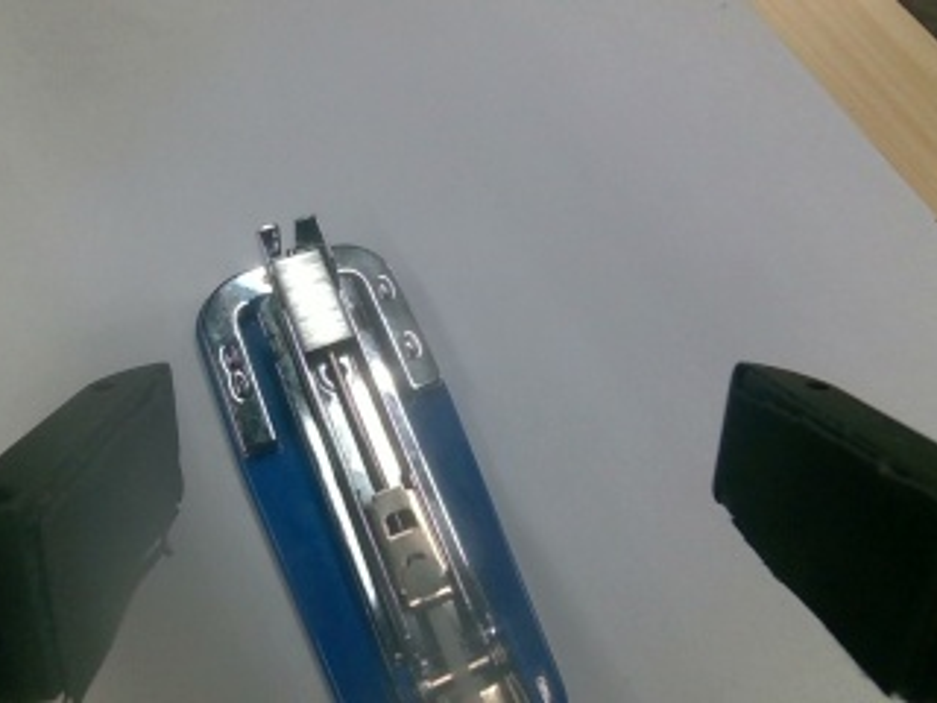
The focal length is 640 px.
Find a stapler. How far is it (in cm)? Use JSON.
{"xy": [358, 440], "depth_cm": 14.1}
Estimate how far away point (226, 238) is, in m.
0.190
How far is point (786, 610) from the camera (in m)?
0.167
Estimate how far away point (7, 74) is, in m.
0.204
